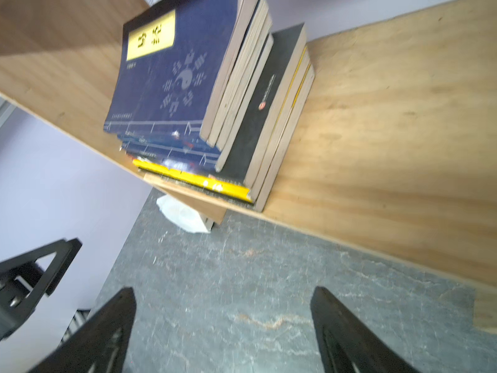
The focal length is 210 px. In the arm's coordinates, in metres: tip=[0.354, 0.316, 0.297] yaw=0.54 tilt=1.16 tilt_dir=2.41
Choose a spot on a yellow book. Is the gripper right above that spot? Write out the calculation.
Yellow book: pixel (230, 189)
Spot straight below the gripper: (278, 310)
Offset right in the image ≈ -0.018 m
Offset up in the image ≈ 0.083 m
Image right, in the arm's axes = (cos(yaw), sin(yaw)) = (cos(0.54), sin(0.54)) = (0.858, 0.514)
Image up, in the arm's axes = (-sin(yaw), cos(yaw)) = (-0.514, 0.858)
Move = offset right * image right + offset up * image up = -0.018 * (0.858, 0.514) + 0.083 * (-0.514, 0.858) = (-0.058, 0.062) m
New position = tip + move = (0.354, 0.316) + (-0.058, 0.062) = (0.296, 0.378) m
Distance to move = sqrt((-0.058)^2 + 0.062^2) = 0.085 m
Lined up (within 0.02 m)? 0.085 >= 0.02, so no
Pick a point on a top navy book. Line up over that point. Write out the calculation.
Top navy book: pixel (176, 39)
Spot straight below the gripper: (278, 310)
Offset right in the image ≈ -0.028 m
Offset up in the image ≈ 0.207 m
Image right, in the arm's axes = (cos(yaw), sin(yaw)) = (cos(0.54), sin(0.54)) = (0.858, 0.514)
Image up, in the arm's axes = (-sin(yaw), cos(yaw)) = (-0.514, 0.858)
Move = offset right * image right + offset up * image up = -0.028 * (0.858, 0.514) + 0.207 * (-0.514, 0.858) = (-0.130, 0.163) m
New position = tip + move = (0.354, 0.316) + (-0.130, 0.163) = (0.224, 0.479) m
Distance to move = sqrt((-0.130)^2 + 0.163^2) = 0.208 m
Lined up already (within 0.02 m)? 0.208 >= 0.02, so no
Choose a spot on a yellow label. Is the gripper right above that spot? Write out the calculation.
Yellow label: pixel (152, 38)
Spot straight below the gripper: (278, 310)
Offset right in the image ≈ -0.062 m
Offset up in the image ≈ 0.237 m
Image right, in the arm's axes = (cos(yaw), sin(yaw)) = (cos(0.54), sin(0.54)) = (0.858, 0.514)
Image up, in the arm's axes = (-sin(yaw), cos(yaw)) = (-0.514, 0.858)
Move = offset right * image right + offset up * image up = -0.062 * (0.858, 0.514) + 0.237 * (-0.514, 0.858) = (-0.175, 0.171) m
New position = tip + move = (0.354, 0.316) + (-0.175, 0.171) = (0.179, 0.487) m
Distance to move = sqrt((-0.175)^2 + 0.171^2) = 0.245 m
Lined up (within 0.02 m)? 0.245 >= 0.02, so no
